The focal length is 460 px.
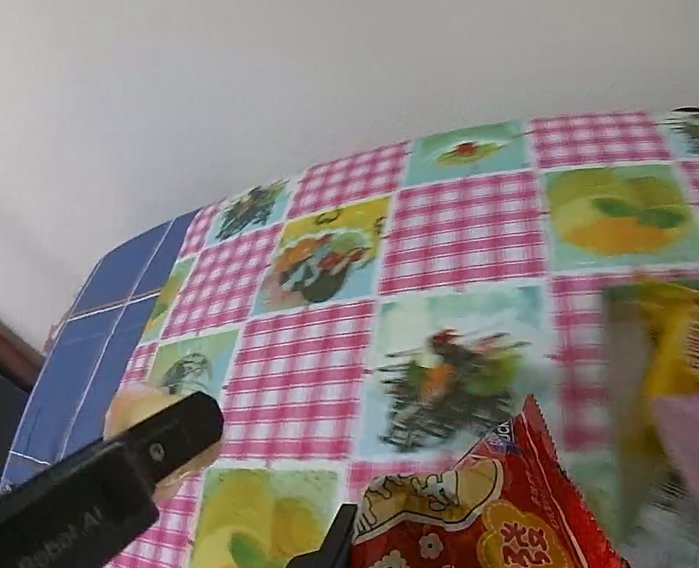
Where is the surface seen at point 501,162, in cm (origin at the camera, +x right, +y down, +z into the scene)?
(12.9, -11.3, 38.5)

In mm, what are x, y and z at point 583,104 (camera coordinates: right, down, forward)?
(218, -194, 393)

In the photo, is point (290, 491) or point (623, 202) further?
point (623, 202)

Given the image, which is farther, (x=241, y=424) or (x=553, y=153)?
(x=553, y=153)

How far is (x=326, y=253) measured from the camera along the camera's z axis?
0.40 meters

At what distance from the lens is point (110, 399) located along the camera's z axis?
432mm

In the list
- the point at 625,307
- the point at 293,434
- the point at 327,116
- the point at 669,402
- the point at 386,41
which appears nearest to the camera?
the point at 669,402

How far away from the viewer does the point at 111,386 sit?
0.45 metres

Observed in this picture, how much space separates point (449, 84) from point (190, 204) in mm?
384

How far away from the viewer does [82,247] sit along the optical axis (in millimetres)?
773

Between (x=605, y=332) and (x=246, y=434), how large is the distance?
0.809 ft

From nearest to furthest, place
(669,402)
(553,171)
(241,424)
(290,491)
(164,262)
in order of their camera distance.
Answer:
(669,402), (290,491), (241,424), (553,171), (164,262)

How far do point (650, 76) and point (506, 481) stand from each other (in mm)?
445

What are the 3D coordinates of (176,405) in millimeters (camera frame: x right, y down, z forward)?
(-59, 37, 142)

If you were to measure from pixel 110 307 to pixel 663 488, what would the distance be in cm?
63.8

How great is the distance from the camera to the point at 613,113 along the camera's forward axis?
379 mm

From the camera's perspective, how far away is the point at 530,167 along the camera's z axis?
0.36 meters

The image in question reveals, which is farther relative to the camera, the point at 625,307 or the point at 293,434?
the point at 293,434

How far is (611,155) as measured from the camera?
337 millimetres

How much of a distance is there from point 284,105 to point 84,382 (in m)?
0.39

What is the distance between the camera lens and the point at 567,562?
6.6cm

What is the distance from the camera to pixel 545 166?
1.177 ft

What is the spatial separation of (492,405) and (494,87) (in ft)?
1.07
